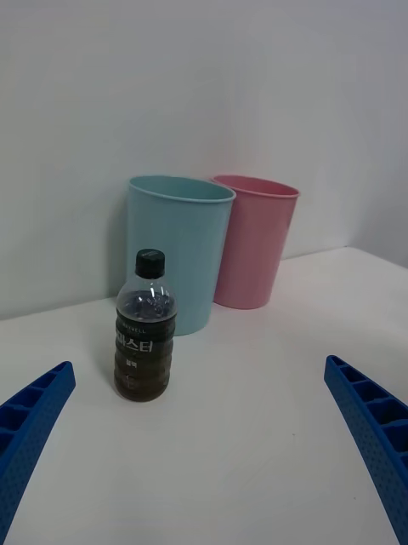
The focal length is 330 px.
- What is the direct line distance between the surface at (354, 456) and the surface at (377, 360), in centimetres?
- Approx. 22 cm
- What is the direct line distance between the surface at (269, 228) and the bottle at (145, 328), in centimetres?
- Approx. 32 cm
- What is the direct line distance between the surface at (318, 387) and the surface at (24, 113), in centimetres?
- Approx. 54 cm
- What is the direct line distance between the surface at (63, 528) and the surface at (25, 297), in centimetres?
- Approx. 36 cm
